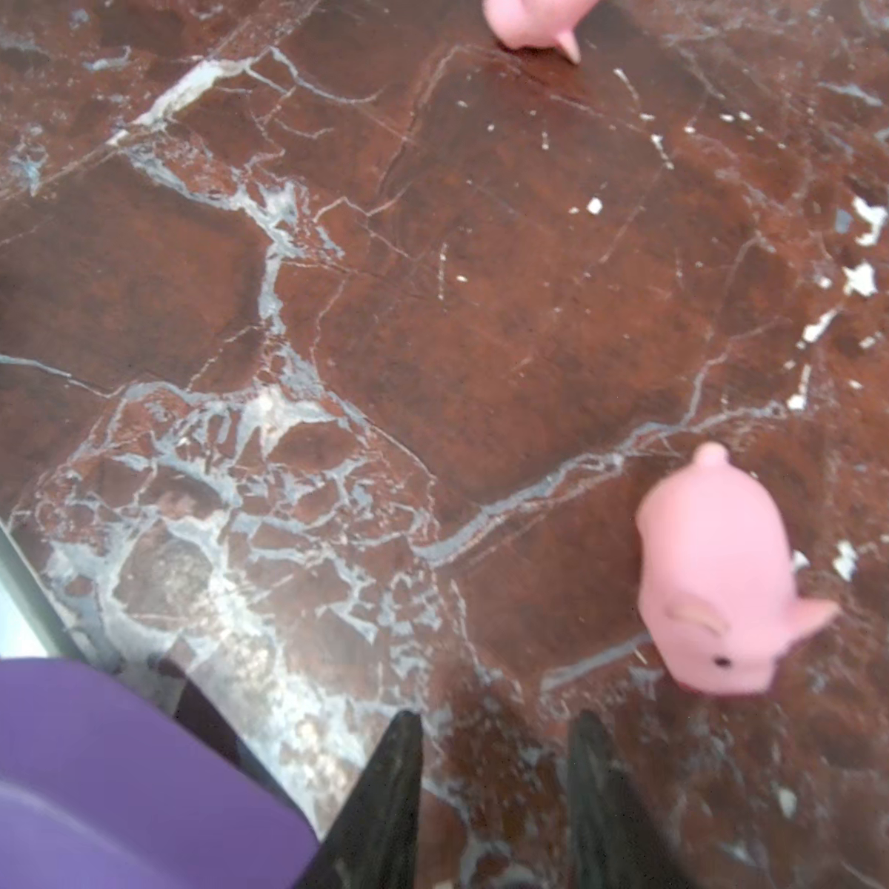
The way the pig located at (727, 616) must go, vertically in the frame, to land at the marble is up.
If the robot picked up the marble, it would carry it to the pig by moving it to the right in the frame.
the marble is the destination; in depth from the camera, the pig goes farther
